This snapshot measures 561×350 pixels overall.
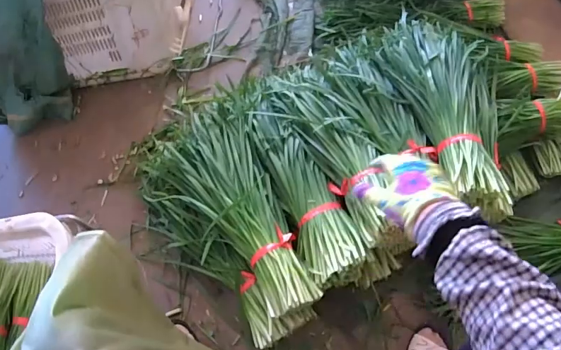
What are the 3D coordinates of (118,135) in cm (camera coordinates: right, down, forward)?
(-40.8, -11.4, 104.1)

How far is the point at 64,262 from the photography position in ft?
1.480

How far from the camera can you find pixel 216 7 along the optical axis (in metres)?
1.264

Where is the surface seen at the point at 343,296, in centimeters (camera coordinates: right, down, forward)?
(13.8, 27.0, 93.4)

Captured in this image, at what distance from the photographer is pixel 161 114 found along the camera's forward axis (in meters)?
1.054

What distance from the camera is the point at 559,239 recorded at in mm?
814

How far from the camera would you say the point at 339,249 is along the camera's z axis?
722 millimetres

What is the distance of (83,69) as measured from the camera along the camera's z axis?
3.632 feet

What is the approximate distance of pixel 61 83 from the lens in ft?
3.264

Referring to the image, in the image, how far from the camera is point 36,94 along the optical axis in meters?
1.000

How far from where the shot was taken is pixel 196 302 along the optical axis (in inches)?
33.34
